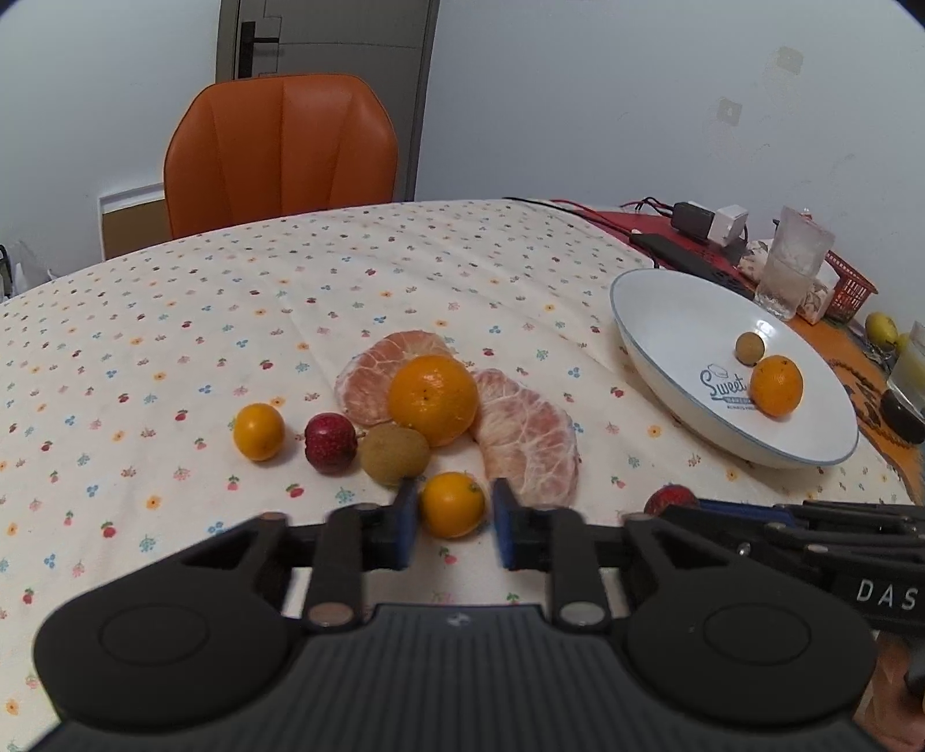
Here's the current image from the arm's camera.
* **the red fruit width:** 2.2 cm
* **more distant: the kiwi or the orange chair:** the orange chair
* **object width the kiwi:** 2.7 cm
